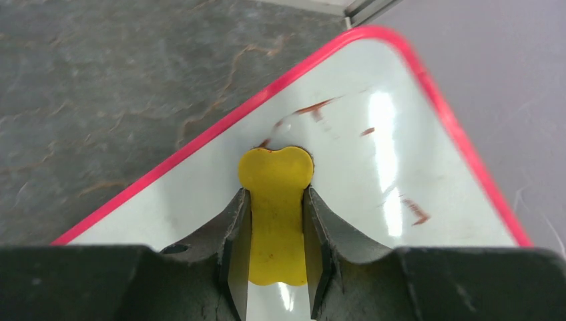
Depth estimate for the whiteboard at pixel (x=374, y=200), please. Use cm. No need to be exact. 15cm.
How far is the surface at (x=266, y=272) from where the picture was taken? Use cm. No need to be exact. 14cm.
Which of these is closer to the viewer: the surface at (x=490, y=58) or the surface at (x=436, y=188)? The surface at (x=436, y=188).
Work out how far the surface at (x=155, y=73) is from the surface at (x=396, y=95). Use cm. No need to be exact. 21cm.
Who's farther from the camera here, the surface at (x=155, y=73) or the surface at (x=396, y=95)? The surface at (x=155, y=73).
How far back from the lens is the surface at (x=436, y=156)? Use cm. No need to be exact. 15cm.
